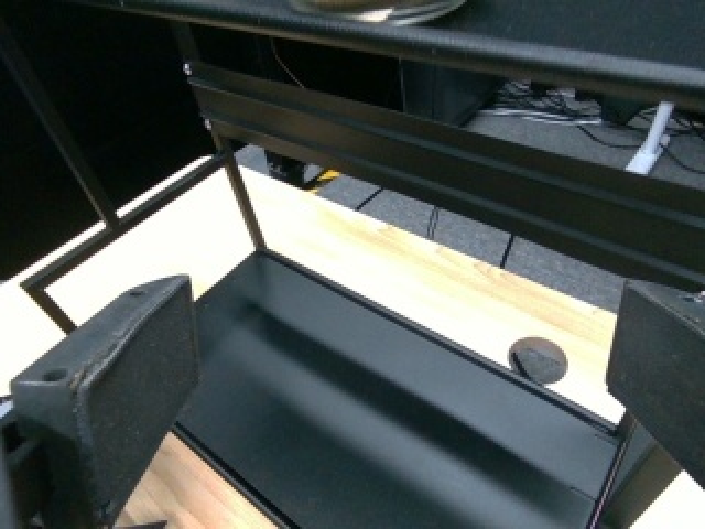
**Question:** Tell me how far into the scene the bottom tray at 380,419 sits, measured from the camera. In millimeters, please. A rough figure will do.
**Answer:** 367

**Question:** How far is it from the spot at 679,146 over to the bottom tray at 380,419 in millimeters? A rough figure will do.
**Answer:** 1910

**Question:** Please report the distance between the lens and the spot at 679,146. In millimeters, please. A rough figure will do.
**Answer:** 1748

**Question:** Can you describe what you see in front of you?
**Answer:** I see a black metal rack standing on a light table, with an empty lower shelf and part of an upper shelf at the top of the view. The table has a round hole in it, and beyond it there is a grey floor with some cables. My two dark gripper fingers are visible at the left and right.

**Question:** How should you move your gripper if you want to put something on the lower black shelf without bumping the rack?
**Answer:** Slowly, staying clear of the frame

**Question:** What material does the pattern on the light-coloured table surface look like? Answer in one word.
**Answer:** Wood

